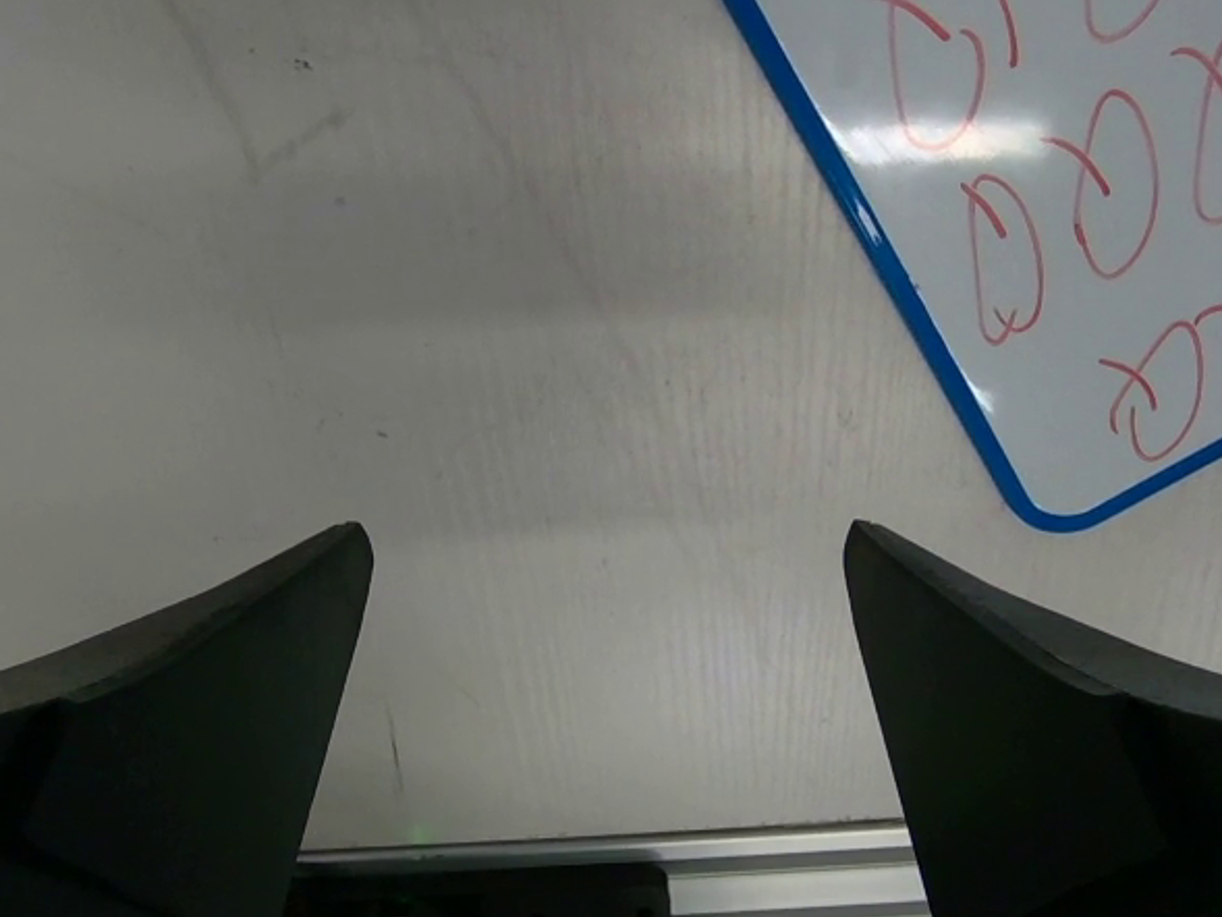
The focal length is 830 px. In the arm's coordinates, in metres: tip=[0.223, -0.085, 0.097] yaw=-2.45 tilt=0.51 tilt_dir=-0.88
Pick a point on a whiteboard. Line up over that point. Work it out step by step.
Whiteboard: pixel (1032, 115)
Spot straight below the gripper: (589, 393)
Offset right in the image ≈ 0.112 m
Offset up in the image ≈ 0.075 m
Image right, in the arm's axes = (cos(yaw), sin(yaw)) = (cos(-2.45), sin(-2.45)) = (-0.770, -0.638)
Image up, in the arm's axes = (-sin(yaw), cos(yaw)) = (0.638, -0.770)
Move = offset right × image right + offset up × image up = 0.112 × (-0.770, -0.638) + 0.075 × (0.638, -0.770) = (-0.038, -0.129) m
New position = tip + move = (0.223, -0.085) + (-0.038, -0.129) = (0.185, -0.214) m
Length of the move = √((-0.038)² + (-0.129)²) = 0.134 m
Already lined up (within 0.02 m)? 0.134 ≥ 0.02, so no
